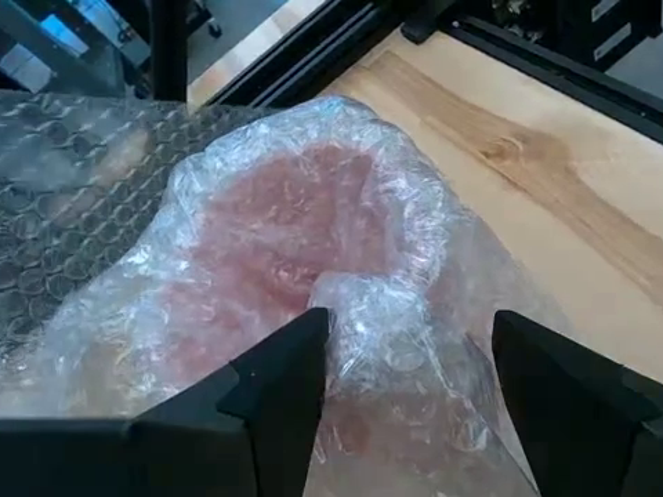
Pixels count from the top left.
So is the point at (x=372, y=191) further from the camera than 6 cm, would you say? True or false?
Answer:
true
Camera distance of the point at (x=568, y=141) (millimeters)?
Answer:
217 mm.
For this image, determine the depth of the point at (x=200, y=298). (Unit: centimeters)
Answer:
That's 14.4 cm.
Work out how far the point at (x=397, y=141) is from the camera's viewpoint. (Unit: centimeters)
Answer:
Depth: 13.4 cm.
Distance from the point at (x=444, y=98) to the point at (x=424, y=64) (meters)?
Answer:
My estimate is 0.047 m.
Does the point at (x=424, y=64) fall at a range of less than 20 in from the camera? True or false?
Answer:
true
